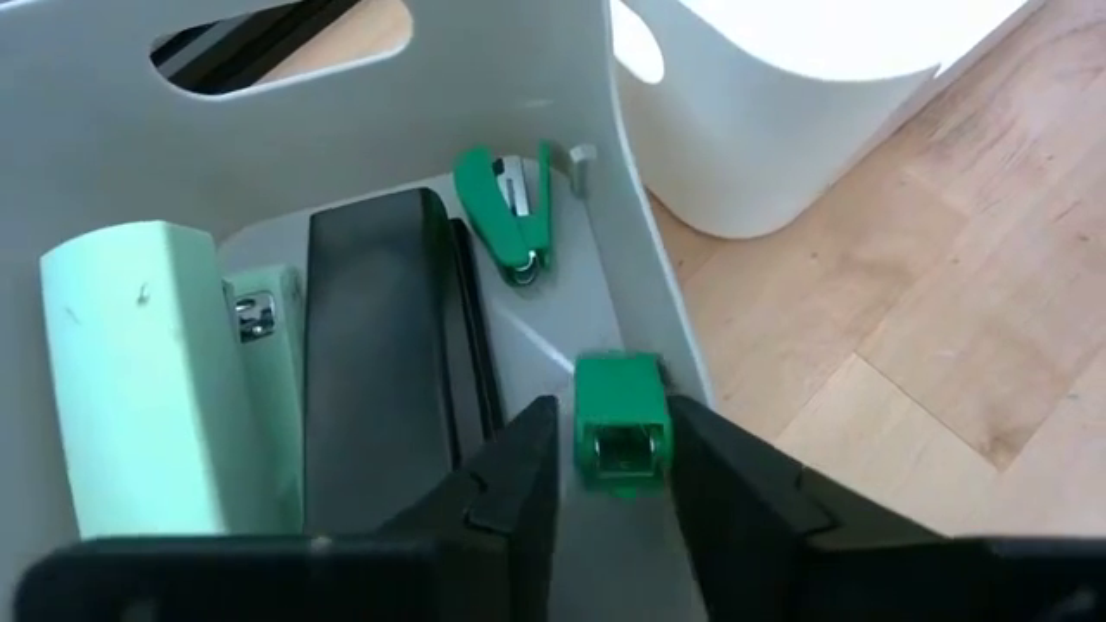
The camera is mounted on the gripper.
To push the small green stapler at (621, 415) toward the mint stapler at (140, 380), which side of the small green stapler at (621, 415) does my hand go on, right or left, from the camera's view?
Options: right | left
right
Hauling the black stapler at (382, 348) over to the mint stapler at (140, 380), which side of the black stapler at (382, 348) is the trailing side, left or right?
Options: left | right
right
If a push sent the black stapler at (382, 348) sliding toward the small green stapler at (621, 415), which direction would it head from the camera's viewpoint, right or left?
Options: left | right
right
